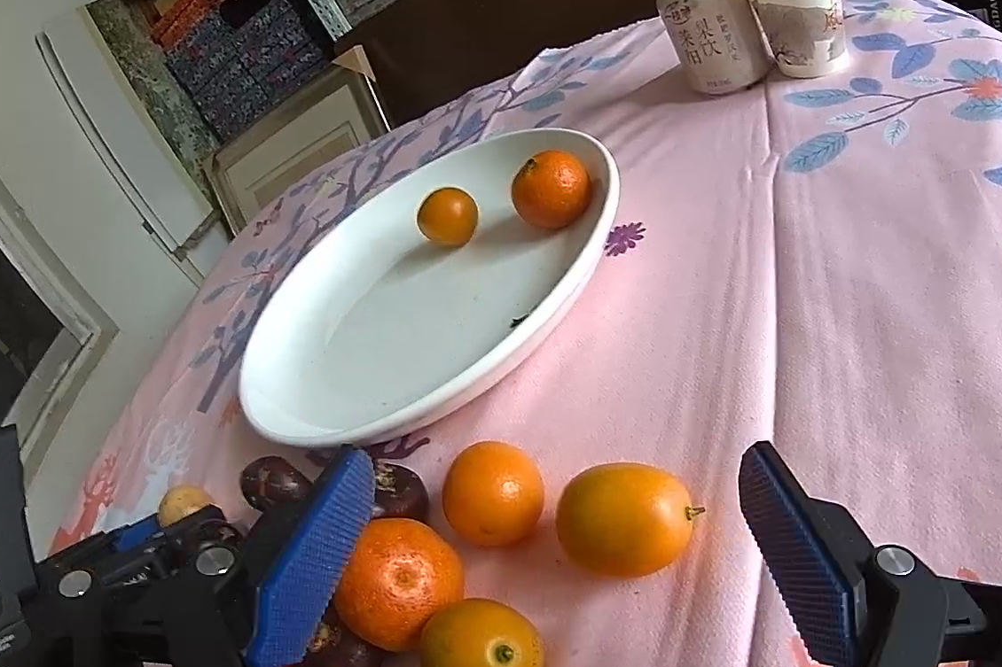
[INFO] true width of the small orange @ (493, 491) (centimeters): 3
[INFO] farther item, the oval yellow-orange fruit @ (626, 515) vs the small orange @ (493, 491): small orange
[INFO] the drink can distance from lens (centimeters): 31
